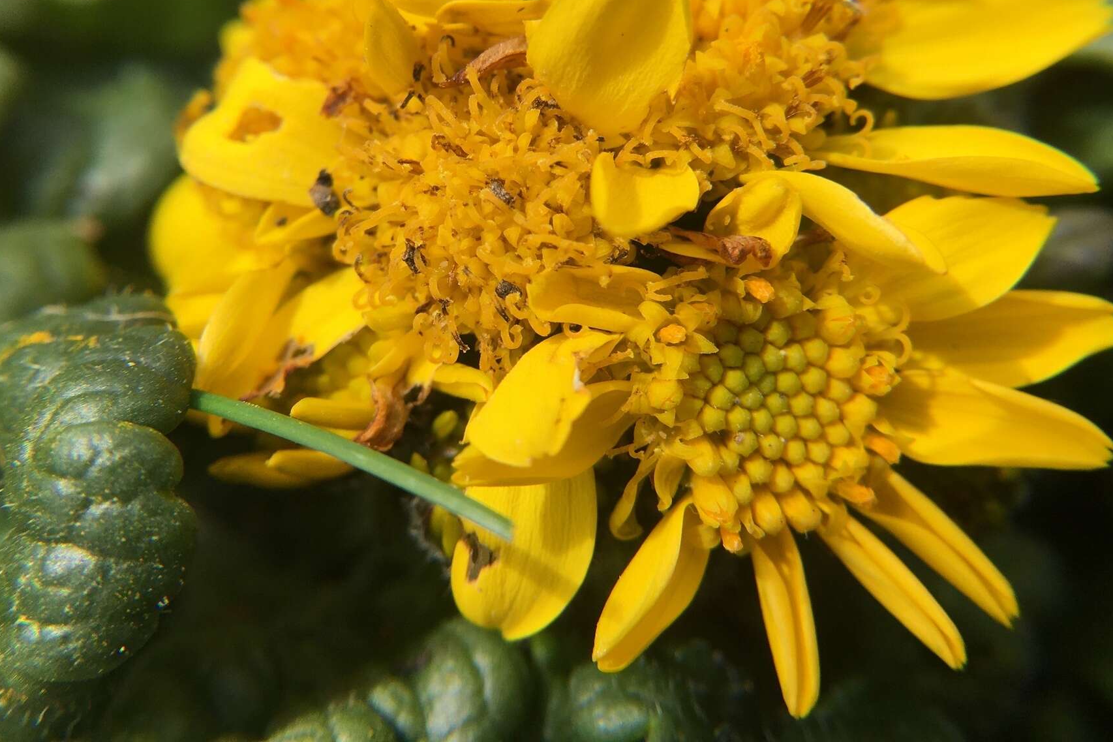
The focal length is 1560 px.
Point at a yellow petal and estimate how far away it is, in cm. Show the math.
Pixel: (963, 158)
Endpoints: (816, 150), (1094, 177)
Size in pixels = √((1094 − 816)² + (177 − 150)²) = 279 px
True size ≈ 1.1 cm
Distance from the camera = focal length × true size / size in pixels = 1560 × 1.1 / 279 = 6.2 cm
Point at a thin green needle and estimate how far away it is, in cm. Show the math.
Pixel: (356, 457)
Endpoints: (196, 391), (514, 527)
Size in pixels = √((514 − 196)² + (527 − 391)²) = 346 px
True size ≈ 1.3 cm
Distance from the camera = focal length × true size / size in pixels = 1560 × 1.3 / 346 = 5.9 cm
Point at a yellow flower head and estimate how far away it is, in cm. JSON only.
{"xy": [640, 200], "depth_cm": 5.7}
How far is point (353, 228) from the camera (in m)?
0.061
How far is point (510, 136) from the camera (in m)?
0.058
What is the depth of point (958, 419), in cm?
6.1
